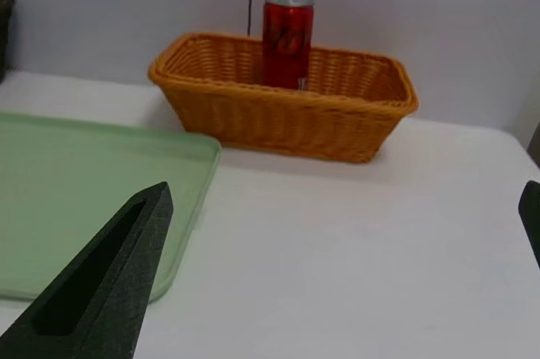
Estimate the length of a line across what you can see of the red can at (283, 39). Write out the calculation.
Physical size ≈ 5.3 cm
Edges: (262, 38), (309, 42)
Size in pixels = √((309 - 262)² + (42 - 38)²) = 47 px
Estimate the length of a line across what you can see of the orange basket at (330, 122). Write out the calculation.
Physical size ≈ 26.4 cm
Edges: (152, 80), (407, 114)
Size in pixels = √((407 - 152)² + (114 - 80)²) = 257 px
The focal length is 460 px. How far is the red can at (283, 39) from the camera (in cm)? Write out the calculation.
Depth = focal length · physical size / size in pixels = 460 · 5.3 / 47 = 51.9 cm
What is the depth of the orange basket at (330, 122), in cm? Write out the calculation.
Depth = focal length · physical size / size in pixels = 460 · 26.4 / 257 = 47.3 cm
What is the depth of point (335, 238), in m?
0.422
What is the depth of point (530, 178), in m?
0.575
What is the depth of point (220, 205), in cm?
44.3
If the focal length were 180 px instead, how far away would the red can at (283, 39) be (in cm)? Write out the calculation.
Depth = focal length · physical size / size in pixels = 180 · 5.3 / 47 = 20.3 cm
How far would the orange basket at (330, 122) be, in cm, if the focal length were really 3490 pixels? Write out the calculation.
Depth = focal length · physical size / size in pixels = 3490 · 26.4 / 257 = 358.5 cm
